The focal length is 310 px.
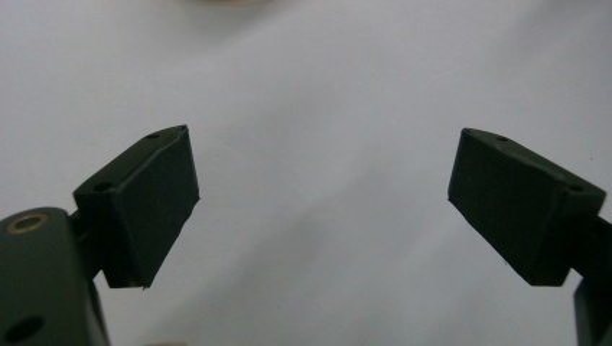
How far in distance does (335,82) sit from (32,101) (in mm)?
181

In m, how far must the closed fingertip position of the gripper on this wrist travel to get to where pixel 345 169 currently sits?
0.058

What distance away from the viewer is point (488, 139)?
3.39 inches

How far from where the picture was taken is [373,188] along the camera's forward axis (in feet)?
0.521

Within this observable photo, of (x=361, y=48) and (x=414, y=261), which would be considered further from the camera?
(x=361, y=48)

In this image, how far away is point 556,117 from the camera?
0.587 ft

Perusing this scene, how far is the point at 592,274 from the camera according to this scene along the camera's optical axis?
62mm

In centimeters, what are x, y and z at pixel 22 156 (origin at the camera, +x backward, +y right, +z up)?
(-16.7, -15.3, 0.9)

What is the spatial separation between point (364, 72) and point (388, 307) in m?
0.135

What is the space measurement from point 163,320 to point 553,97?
24.0 centimetres

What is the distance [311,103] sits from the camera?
0.183 metres

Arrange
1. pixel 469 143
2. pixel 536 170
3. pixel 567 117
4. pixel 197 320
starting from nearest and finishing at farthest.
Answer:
pixel 536 170
pixel 469 143
pixel 197 320
pixel 567 117

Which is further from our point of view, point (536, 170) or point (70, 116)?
point (70, 116)

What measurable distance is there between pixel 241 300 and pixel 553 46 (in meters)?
0.246

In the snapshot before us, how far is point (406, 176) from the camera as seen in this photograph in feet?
0.530

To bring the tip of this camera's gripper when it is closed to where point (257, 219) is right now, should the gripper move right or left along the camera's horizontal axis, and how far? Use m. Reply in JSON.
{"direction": "left", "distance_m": 0.028}

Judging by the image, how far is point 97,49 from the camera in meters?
0.204

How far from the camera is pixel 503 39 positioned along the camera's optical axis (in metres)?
0.208

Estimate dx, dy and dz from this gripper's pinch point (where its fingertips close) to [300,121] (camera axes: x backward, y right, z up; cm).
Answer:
(-7.0, -0.8, 2.4)

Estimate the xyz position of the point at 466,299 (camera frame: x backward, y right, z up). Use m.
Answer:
(-0.135, 0.070, -0.055)

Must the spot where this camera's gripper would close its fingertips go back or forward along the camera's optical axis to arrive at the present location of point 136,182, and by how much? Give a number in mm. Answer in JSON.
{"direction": "back", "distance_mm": 34}

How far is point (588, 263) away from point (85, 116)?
8.83 inches

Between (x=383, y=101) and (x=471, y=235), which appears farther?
(x=383, y=101)

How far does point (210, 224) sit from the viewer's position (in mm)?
150

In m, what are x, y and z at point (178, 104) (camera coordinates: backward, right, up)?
(-0.183, -0.075, 0.040)

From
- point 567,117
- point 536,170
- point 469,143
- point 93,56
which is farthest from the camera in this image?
point 93,56

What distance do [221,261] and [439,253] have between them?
100 mm
